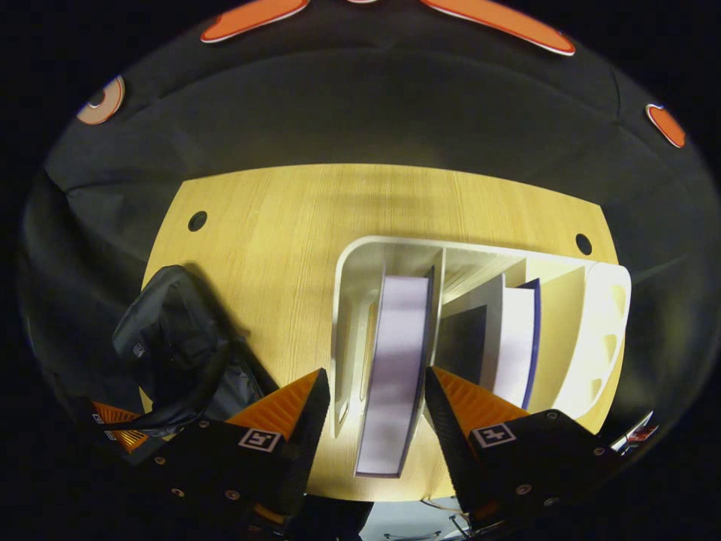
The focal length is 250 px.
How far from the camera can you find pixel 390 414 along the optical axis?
0.396ft

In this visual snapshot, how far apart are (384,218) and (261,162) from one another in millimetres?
289

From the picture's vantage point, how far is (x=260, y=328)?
14.83 inches

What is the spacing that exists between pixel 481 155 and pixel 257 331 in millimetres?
511

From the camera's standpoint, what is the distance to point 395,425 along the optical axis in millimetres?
118

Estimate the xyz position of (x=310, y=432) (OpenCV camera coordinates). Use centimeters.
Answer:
(-2.5, 8.9, 9.1)

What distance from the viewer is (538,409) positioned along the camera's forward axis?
19.2 centimetres

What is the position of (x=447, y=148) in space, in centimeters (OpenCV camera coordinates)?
(13.9, -22.8, 32.9)

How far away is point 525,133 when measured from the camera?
0.227 meters

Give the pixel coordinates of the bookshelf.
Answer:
[592,330]

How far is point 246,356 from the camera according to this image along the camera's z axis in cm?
33.9

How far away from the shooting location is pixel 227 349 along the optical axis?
311mm

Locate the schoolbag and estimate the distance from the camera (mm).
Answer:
(175, 346), 292 mm

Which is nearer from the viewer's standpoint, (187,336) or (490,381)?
(490,381)

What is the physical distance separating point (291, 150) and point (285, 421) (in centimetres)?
45.0

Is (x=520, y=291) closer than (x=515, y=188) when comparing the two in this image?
Yes

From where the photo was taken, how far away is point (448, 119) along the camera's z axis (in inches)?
9.80

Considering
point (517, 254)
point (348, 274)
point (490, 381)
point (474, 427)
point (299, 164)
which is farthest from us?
point (299, 164)

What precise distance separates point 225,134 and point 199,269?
30.0 centimetres
